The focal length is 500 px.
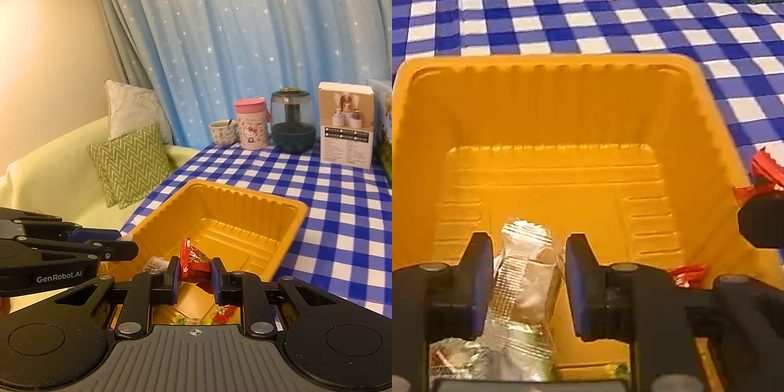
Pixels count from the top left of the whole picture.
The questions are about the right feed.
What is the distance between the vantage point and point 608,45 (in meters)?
0.466

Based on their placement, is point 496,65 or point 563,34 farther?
point 563,34

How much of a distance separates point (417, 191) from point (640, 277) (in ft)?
0.735

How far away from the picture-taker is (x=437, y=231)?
0.315m

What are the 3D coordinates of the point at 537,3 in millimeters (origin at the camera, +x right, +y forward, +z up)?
(-53, 518, 211)

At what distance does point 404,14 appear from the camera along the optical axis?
486 mm

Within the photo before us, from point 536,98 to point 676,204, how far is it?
4.84 inches

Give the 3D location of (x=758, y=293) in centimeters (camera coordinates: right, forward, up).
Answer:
(3.4, 9.4, -2.0)

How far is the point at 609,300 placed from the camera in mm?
103

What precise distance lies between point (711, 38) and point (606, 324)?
1.451 feet

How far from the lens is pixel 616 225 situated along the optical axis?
1.093ft

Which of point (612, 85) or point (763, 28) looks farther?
point (763, 28)

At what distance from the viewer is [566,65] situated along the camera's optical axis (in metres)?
0.337

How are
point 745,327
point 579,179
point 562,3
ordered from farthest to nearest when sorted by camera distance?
point 562,3 > point 579,179 > point 745,327

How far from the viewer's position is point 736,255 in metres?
0.265

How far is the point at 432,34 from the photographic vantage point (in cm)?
46.1

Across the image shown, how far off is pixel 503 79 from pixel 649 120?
0.113 meters

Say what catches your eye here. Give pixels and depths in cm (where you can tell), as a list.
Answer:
- clear-wrapped snack [523, 282]
- orange tray [545, 102]: 35.1 cm
